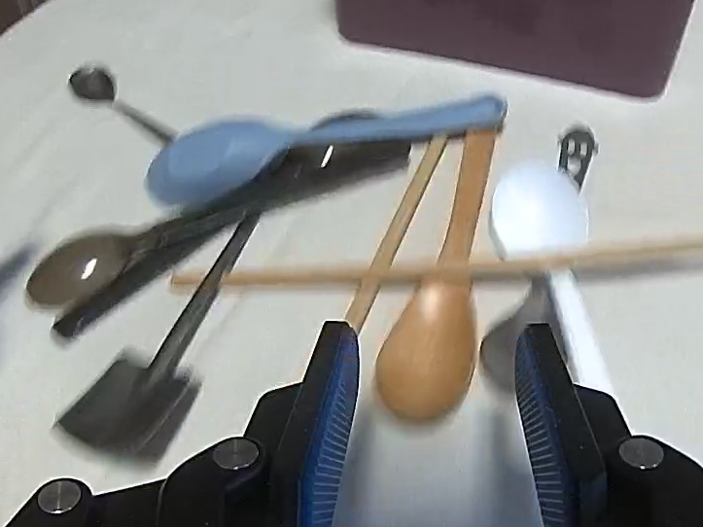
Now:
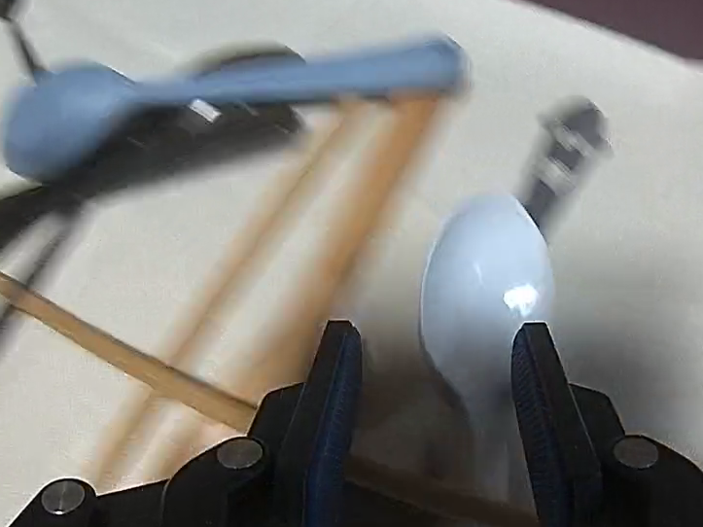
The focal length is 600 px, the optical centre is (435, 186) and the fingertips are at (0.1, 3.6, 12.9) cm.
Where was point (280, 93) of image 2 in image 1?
[395, 133]
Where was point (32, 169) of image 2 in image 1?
[199, 197]
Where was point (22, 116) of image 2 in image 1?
[186, 158]
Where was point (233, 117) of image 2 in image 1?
[358, 151]
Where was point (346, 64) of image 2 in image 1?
[434, 114]
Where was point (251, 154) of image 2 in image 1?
[371, 177]
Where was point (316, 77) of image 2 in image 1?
[415, 123]
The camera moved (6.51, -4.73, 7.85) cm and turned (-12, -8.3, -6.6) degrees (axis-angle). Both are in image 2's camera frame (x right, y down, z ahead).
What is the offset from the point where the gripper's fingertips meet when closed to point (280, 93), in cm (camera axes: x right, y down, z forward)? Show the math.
In image 1: (395, 133)
Lens distortion: small
Corrected for the turn = (395, 133) rotated by (12, 8.3, 6.6) degrees = (497, 2)
Disparity in x = 497 - 280 = 217 px
Pixels from centre = 497 - 435 = 62 px
Depth = (focal length * move right - pixels from centre * move ahead) / disparity = (600 * 6.51 - 62 * 7.85) / 217 = (3906 - 486.7) / 217 = 3419.3 / 217 = 15.8 cm
Right of the camera = (x - centre x) * depth / focal length = (280 - 435) * 15.8 / 600 = -4.1 cm
Down from the camera = (y - centre y) * depth / focal length = (93 - 186) * 15.8 / 600 = -2.4 cm
Offset = (right, down, depth) - fingertips = (-4.1, -2.4, 15.8) - (0.1, 3.6, 12.9) = (-4.2, -6.0, 2.9) cm
Between the fingers? no
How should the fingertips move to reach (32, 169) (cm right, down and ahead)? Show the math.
In image 1: (199, 197)
Lens distortion: too large to triangulate
Depth ≈ 15.6 cm
Right of the camera ≈ -12.5 cm
Down from the camera ≈ -0.5 cm
Offset = (right, down, depth) - fingertips = (-12.5, -0.5, 15.6) - (0.1, 3.6, 12.9) = (-12.6, -4.1, 2.7) cm
Between the fingers? no
